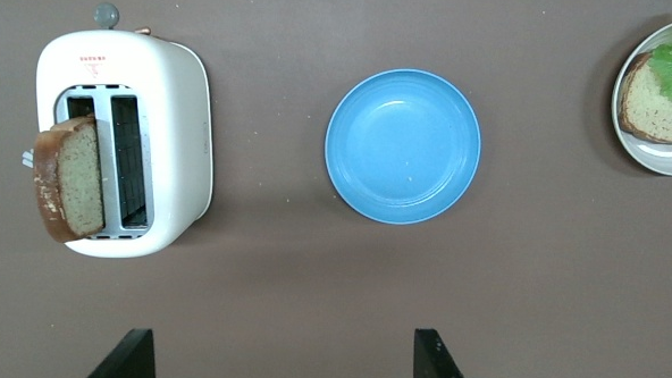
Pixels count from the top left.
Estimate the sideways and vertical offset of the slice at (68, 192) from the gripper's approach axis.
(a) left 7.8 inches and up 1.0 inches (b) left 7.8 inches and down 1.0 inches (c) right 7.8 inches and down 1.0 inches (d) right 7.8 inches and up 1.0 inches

(a) left 7.8 inches and up 1.0 inches

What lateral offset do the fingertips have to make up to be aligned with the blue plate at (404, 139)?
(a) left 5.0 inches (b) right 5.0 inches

(b) right 5.0 inches

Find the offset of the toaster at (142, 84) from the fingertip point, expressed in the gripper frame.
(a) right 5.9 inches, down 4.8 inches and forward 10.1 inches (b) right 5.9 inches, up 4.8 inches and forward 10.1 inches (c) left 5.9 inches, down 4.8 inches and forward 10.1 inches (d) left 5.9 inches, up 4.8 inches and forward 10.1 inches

(d) left 5.9 inches, up 4.8 inches and forward 10.1 inches

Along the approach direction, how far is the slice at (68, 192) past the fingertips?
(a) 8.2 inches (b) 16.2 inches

(a) 8.2 inches

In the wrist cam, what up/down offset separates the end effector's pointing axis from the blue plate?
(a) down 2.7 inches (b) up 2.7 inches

(b) up 2.7 inches

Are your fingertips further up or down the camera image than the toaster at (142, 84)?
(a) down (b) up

(a) down

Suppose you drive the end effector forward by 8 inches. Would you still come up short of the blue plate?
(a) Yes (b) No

(a) Yes

